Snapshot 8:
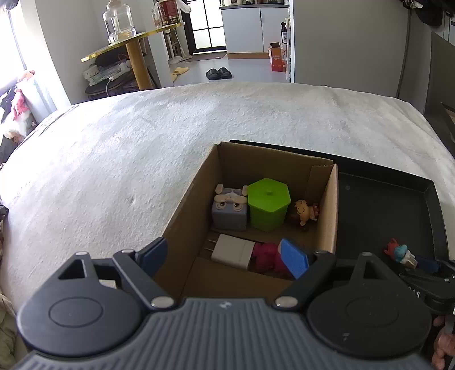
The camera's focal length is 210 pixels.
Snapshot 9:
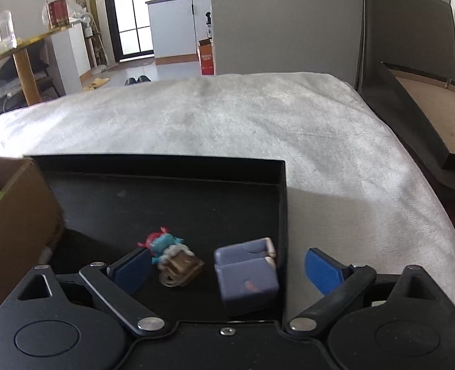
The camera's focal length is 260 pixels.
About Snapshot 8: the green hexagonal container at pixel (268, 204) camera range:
245 mm
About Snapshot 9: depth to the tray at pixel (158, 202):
280 mm
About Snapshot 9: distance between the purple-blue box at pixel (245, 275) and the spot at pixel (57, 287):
125 mm
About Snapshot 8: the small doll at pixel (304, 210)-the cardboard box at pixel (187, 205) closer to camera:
the cardboard box
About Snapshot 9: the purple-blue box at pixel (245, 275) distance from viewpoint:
166 mm
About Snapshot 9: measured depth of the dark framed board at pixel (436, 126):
343 mm
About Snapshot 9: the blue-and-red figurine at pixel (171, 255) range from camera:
205 mm
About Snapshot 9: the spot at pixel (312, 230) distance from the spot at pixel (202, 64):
2141 mm
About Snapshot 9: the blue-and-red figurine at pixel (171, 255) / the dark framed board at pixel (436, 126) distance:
477 mm
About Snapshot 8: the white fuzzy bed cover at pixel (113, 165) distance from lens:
443 mm
